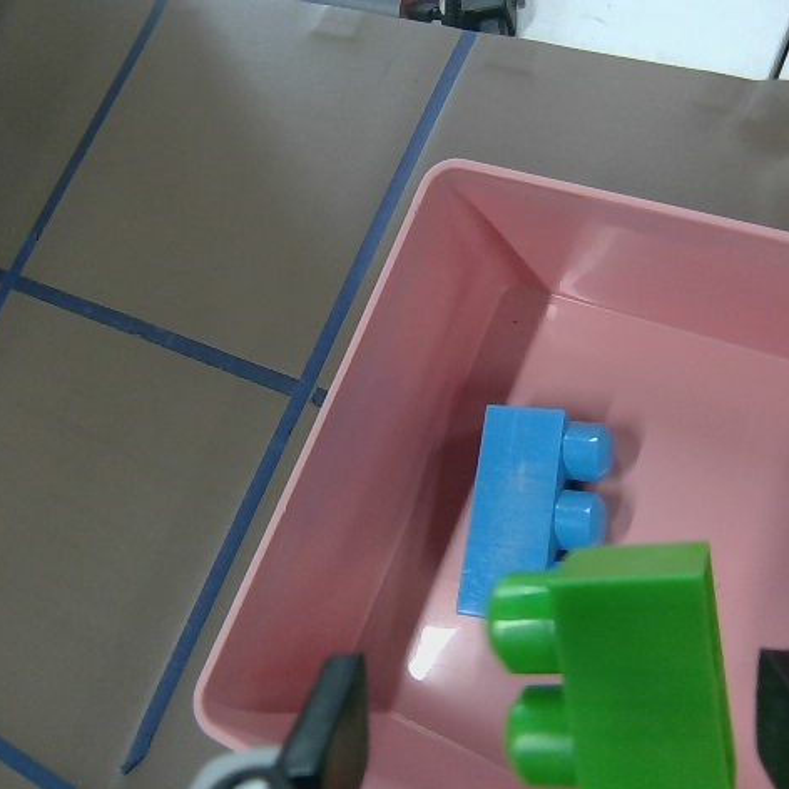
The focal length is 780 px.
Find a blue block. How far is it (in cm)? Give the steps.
Location: (529, 517)
Edges: (473, 506), (604, 526)
Apparent span = √((604 − 473)² + (526 − 506)²) = 133 px
True span ≈ 6.0 cm
Depth = focal length × true span / apparent span = 780 × 6.0 / 133 = 35.2 cm
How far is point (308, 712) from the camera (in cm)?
13.2
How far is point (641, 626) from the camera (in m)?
0.168
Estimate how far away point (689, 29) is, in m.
0.502
